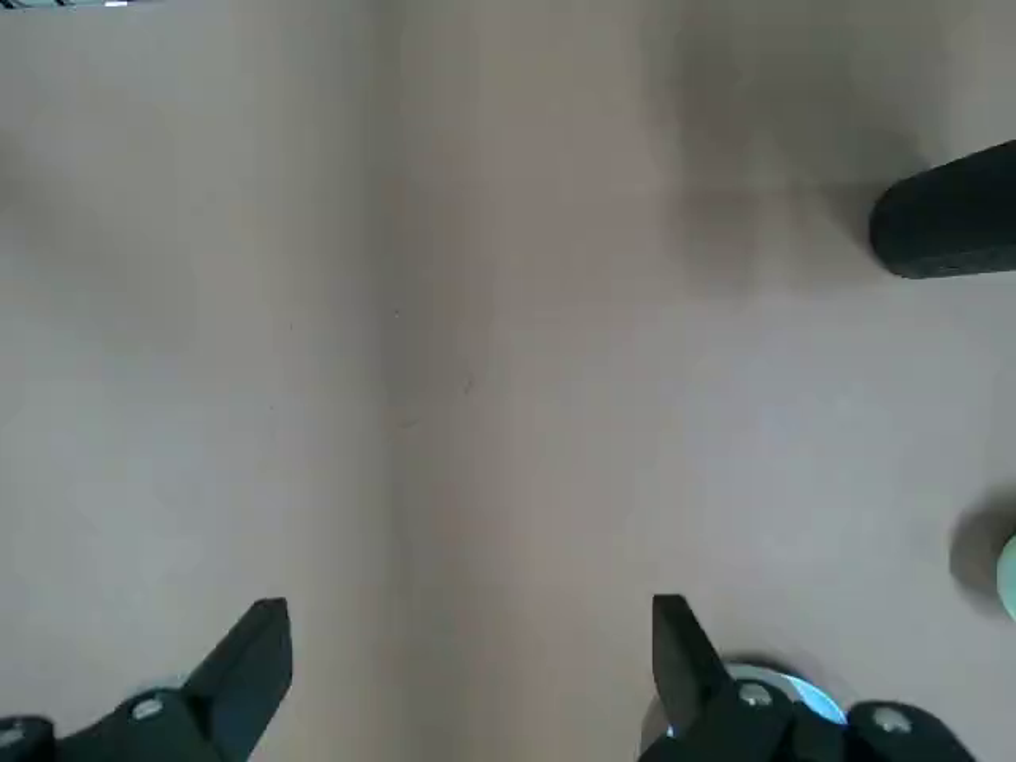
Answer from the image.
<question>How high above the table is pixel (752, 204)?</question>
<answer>Measured up from the table, pixel (752, 204) is at 0.0 inches.</answer>
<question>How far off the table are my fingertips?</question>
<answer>To bring its tips level with the table, the hand must descend 17.8 inches.</answer>
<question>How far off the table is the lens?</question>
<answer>The camera is 23.7 inches above the table.</answer>
